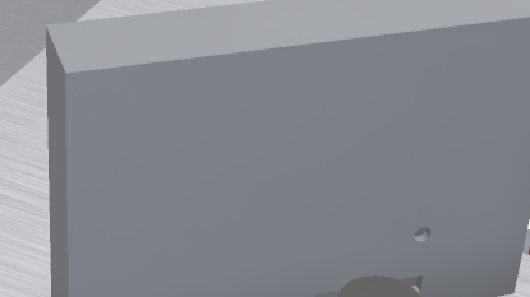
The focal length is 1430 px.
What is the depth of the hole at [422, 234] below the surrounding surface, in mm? around 4 millimetres
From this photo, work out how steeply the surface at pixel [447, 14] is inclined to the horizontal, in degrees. around 0°
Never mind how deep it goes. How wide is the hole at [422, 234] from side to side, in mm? around 8 millimetres
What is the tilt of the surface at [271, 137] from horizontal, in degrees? around 90°
